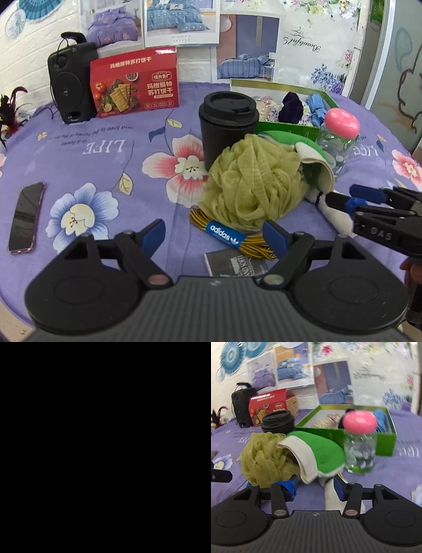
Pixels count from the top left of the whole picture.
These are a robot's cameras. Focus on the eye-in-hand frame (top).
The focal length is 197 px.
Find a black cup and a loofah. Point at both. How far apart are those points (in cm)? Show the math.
Black cup: pixel (228, 126), depth ≈ 24.1 cm
Loofah: pixel (251, 181), depth ≈ 18.5 cm
Gap across the image ≈ 6.9 cm
Depth gap = 24.1 - 18.5 = 5.6 cm
Total distance = sqrt(gap across the image^2 + depth gap^2) = sqrt(6.9^2 + 5.6^2) = 8.9 cm
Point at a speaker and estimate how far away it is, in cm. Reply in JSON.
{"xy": [71, 84], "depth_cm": 36.1}
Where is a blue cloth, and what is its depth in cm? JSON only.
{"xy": [318, 109], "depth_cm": 43.6}
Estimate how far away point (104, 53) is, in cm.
43.5
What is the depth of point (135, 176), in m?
0.307
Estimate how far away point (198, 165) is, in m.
0.335
